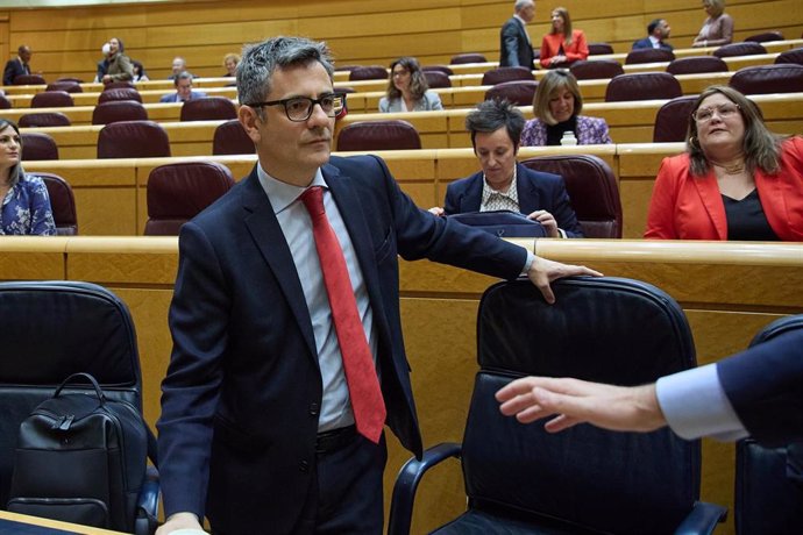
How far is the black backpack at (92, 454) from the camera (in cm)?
115.5
